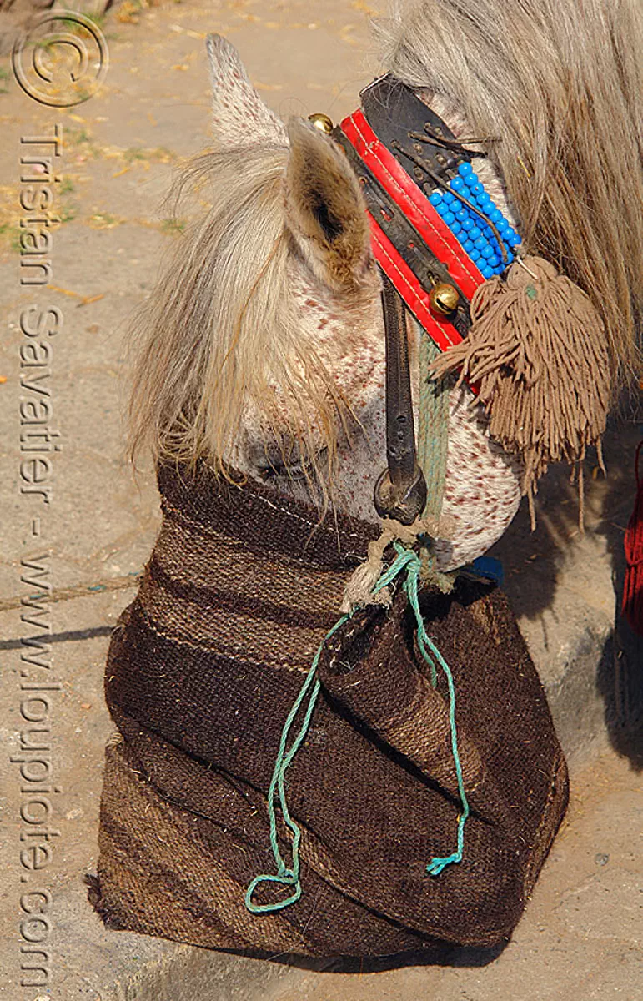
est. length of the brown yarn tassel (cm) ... 24
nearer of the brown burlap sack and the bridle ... bridle
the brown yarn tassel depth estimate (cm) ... 151
